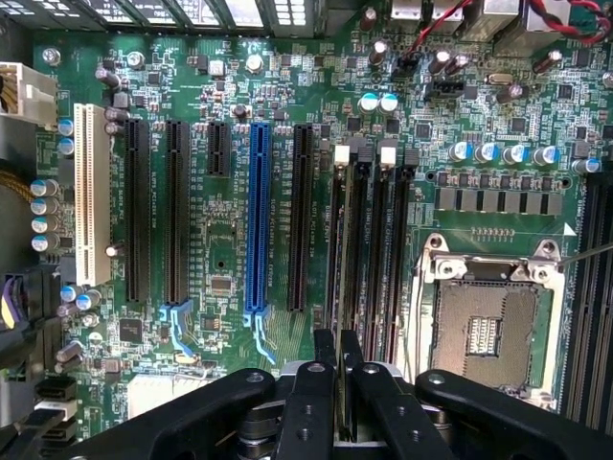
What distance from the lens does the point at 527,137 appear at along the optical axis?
0.182 meters

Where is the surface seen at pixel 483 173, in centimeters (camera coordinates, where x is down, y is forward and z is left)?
(-3.0, 18.3, -8.7)

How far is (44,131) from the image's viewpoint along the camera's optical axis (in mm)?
187

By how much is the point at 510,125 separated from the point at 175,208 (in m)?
0.167

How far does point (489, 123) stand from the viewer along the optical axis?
18.2 cm

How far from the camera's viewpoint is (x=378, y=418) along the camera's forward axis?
0.276ft

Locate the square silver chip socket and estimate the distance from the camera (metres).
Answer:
[489,326], 0.191 metres

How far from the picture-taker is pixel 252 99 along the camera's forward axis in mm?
184

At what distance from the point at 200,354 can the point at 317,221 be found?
93mm

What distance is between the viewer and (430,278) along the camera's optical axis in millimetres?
188

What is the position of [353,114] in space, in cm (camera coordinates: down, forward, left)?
(-5.8, 18.4, -2.3)

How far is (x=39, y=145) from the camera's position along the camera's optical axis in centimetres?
18.8

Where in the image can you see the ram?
(339, 393)

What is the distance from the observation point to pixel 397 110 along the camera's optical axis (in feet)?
0.599

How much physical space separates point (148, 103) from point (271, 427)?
0.160m

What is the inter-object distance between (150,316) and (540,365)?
0.204m
